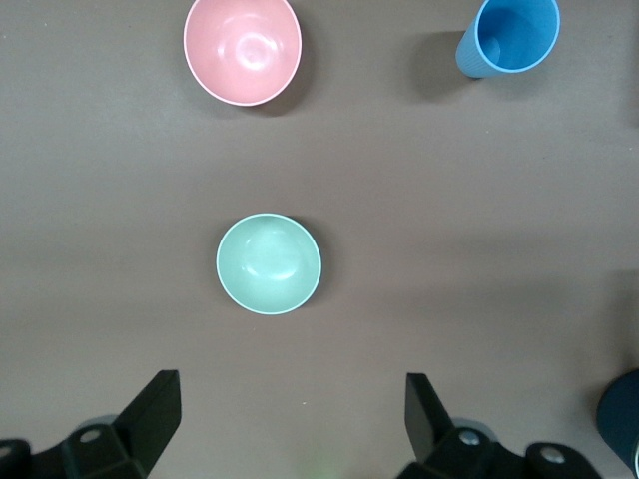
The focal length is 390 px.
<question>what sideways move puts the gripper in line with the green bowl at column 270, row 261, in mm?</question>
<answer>left by 58 mm</answer>
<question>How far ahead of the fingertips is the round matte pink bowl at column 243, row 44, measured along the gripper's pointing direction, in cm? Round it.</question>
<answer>35 cm</answer>
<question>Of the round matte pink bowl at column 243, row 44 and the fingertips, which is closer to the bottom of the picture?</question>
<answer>the fingertips</answer>
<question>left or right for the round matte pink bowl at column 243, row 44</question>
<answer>left</answer>
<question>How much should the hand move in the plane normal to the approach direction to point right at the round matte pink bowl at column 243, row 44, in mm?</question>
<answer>left by 84 mm, up by 266 mm</answer>
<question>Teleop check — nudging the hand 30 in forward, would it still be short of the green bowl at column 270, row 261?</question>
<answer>no</answer>
